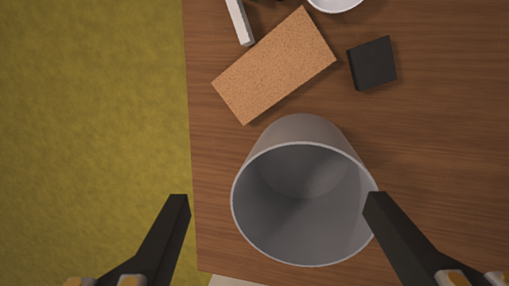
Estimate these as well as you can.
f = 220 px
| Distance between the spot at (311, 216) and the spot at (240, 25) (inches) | 12.7 inches |
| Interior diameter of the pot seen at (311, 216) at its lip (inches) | 6.7 inches |
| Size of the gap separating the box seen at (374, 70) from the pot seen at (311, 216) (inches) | 2.4 inches |
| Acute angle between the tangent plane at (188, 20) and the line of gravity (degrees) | 90° |
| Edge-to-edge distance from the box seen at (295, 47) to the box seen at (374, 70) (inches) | 0.7 inches |
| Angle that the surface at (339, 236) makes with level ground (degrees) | 89° |
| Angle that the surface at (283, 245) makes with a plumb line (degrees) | 0° |
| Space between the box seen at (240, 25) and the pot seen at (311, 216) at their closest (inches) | 5.0 inches |
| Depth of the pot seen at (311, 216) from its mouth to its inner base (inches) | 6.0 inches |
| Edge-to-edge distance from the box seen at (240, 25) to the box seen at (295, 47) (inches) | 0.2 inches |
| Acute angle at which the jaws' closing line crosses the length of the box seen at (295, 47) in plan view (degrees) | 37° |
